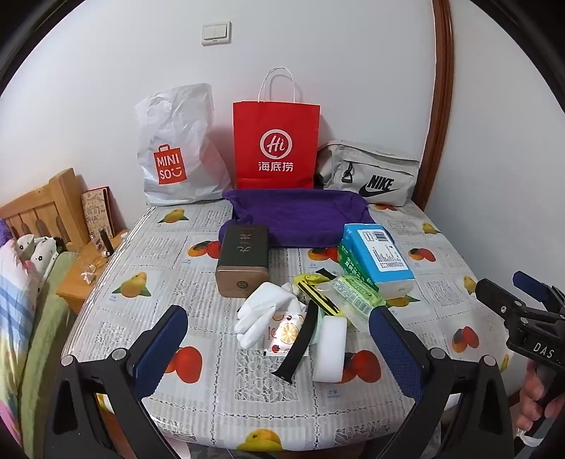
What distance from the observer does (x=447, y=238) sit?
25.36 inches

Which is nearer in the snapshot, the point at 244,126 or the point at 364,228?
the point at 364,228

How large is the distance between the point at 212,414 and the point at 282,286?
0.221m

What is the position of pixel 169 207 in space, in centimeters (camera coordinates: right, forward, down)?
(-31.3, 55.7, -10.8)

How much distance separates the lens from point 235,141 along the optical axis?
0.532m

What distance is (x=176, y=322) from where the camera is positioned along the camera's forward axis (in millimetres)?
93

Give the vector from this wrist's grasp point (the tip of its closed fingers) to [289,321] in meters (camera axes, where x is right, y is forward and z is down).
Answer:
(0.014, 0.152, 0.068)

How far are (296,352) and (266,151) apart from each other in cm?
49.4

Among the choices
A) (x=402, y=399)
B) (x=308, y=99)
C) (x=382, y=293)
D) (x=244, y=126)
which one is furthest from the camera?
(x=308, y=99)

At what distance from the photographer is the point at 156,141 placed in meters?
0.427

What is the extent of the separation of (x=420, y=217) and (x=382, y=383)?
1.898ft

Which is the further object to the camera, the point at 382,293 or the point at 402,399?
the point at 382,293

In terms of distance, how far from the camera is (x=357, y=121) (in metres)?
0.613

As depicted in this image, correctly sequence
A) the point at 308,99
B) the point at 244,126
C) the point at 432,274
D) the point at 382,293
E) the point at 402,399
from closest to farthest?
the point at 402,399
the point at 382,293
the point at 432,274
the point at 244,126
the point at 308,99

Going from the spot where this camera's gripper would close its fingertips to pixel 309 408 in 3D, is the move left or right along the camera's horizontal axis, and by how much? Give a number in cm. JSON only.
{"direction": "right", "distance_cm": 3.7}

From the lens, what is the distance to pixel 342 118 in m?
0.607

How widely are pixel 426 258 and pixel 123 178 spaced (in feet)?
3.352

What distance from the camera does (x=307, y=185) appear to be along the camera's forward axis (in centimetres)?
61.6

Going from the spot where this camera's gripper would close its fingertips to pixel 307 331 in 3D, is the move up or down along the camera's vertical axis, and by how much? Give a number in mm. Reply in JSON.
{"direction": "down", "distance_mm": 78}

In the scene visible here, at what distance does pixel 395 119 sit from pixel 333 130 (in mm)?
251

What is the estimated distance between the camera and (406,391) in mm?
61

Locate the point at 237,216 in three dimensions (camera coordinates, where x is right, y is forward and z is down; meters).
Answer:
(-0.098, 0.499, -0.067)

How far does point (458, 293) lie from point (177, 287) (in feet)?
1.895

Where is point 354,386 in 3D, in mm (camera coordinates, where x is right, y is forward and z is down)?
(100, 231, 186)

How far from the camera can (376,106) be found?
22.77 inches

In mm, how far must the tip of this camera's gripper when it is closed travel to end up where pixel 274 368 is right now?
176
